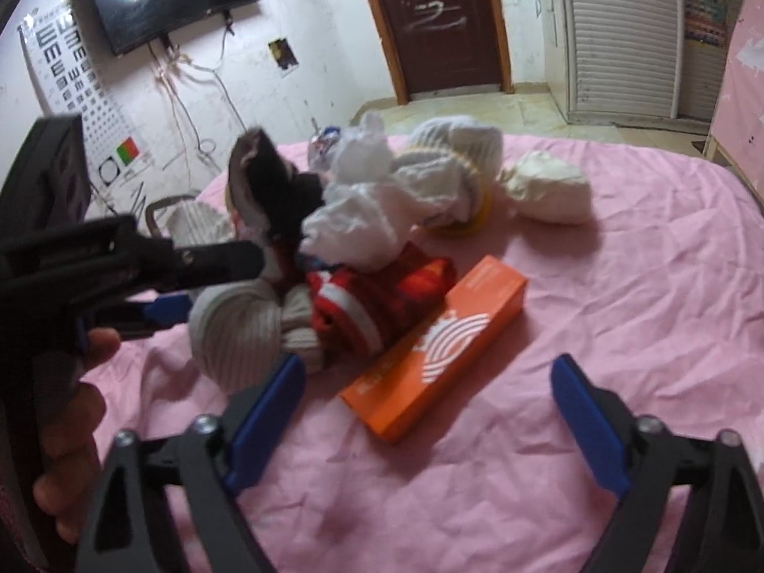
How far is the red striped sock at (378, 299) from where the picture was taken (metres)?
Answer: 0.128
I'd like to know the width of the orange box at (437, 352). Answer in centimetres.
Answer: 2.7
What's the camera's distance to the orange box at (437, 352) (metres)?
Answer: 0.123
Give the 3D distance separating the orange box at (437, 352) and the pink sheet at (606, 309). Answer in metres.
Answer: 0.085
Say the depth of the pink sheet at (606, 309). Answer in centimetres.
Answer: 14.0
